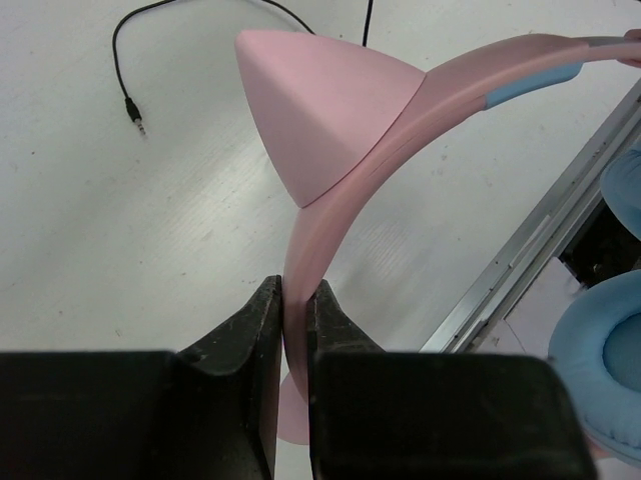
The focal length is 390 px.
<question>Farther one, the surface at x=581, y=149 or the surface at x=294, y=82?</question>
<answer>The surface at x=581, y=149.</answer>
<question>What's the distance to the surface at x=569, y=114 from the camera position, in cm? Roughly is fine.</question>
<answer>42 cm.</answer>
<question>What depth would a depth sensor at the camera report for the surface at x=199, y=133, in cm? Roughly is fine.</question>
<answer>33 cm.</answer>
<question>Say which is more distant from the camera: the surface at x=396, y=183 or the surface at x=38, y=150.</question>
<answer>The surface at x=396, y=183.</answer>
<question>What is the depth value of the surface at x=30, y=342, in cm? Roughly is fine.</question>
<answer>29 cm.</answer>
